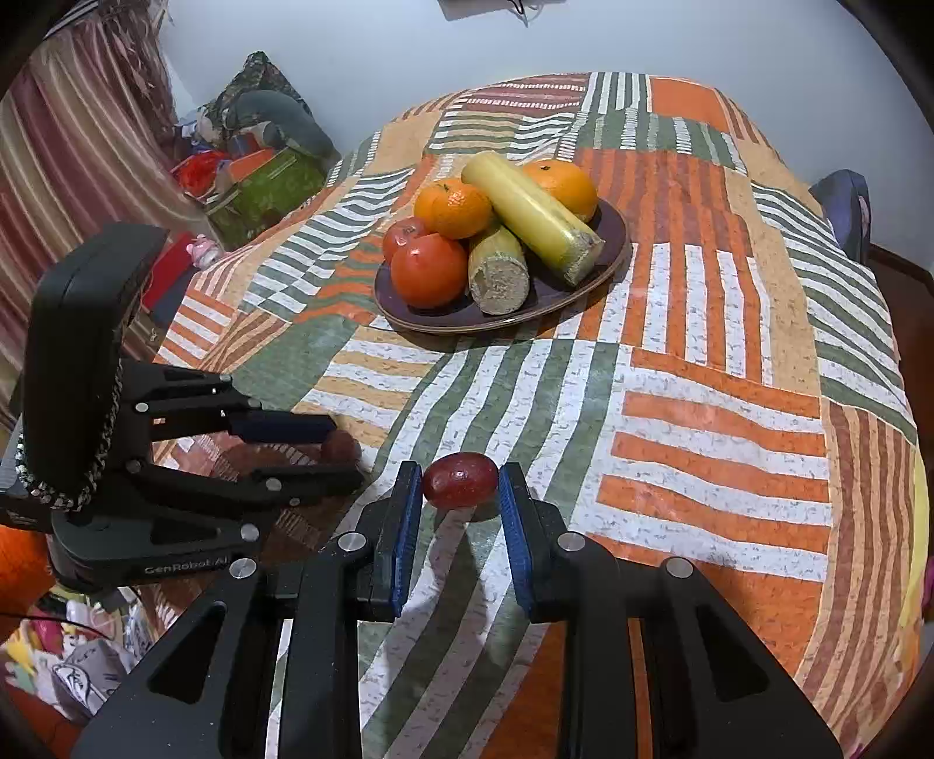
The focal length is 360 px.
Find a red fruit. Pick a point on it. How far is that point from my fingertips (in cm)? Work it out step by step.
Where the fingertips would meet: pixel (460, 487), depth ~ 12.9 cm
Red fruit: pixel (459, 480), depth ~ 11.6 cm
Ahead = object depth - fingertip depth = 11.6 - 12.9 = -1.3 cm
Right of the fingertips ~ -0.1 cm
Down from the fingertips ~ -0.6 cm
Straight-line distance = sqrt(ahead**2 + right**2 + down**2) = sqrt((-1.3)**2 + (-0.1)**2 + (-0.6)**2) = 1.4 cm
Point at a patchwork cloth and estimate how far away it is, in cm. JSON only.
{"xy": [721, 414], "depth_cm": 13.4}
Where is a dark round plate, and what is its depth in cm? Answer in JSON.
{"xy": [540, 304], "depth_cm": 20.1}
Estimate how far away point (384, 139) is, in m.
0.480
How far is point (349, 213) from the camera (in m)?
0.429
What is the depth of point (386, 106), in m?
1.109
